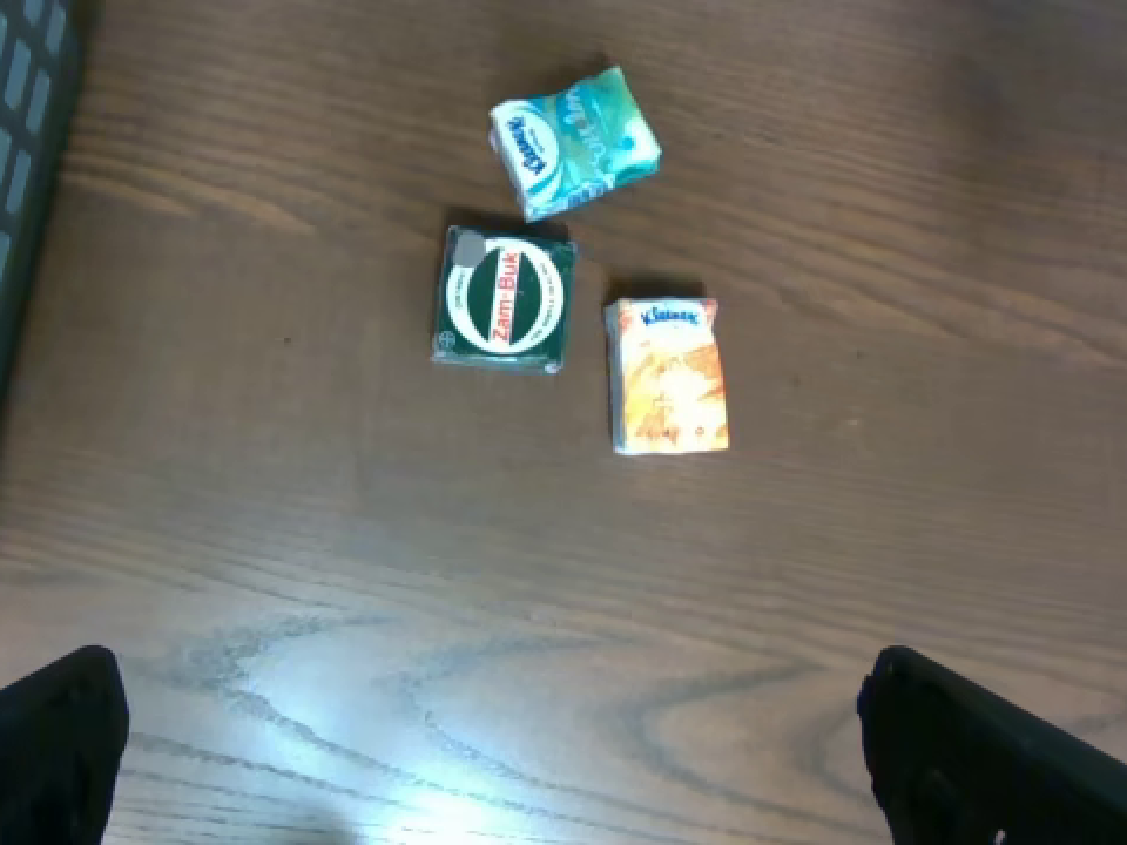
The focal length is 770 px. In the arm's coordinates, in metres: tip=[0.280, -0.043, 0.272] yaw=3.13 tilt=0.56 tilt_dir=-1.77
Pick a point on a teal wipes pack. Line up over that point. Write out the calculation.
Teal wipes pack: at (571, 139)
Going straight down, the gripper lands at: (419, 546)
Gap right in the image ≈ 0.067 m
Gap up in the image ≈ 0.191 m
Image right, in the arm's axes = (cos(yaw), sin(yaw)) = (cos(3.13), sin(3.13)) = (-1.000, 0.012)
Image up, in the arm's axes = (-sin(yaw), cos(yaw)) = (-0.012, -1.000)
Move = gap right × image right + gap up × image up = 0.067 × (-1.000, 0.012) + 0.191 × (-0.012, -1.000) = (-0.069, -0.190) m
Target = tip + move = (0.280, -0.043) + (-0.069, -0.190) = (0.211, -0.233) m
Distance to move = √((-0.069)² + (-0.190)²) = 0.202 m
Already lined up (within 0.02 m)? 0.202 ≥ 0.02, so no
